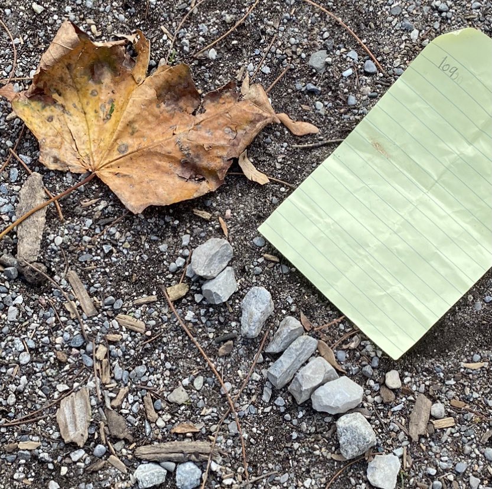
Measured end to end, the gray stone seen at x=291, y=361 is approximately 2.4 centimetres.
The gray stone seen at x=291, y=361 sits 31.0 centimetres from the camera.
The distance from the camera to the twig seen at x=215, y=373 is 31.4 centimetres.
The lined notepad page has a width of 7.6 centimetres.
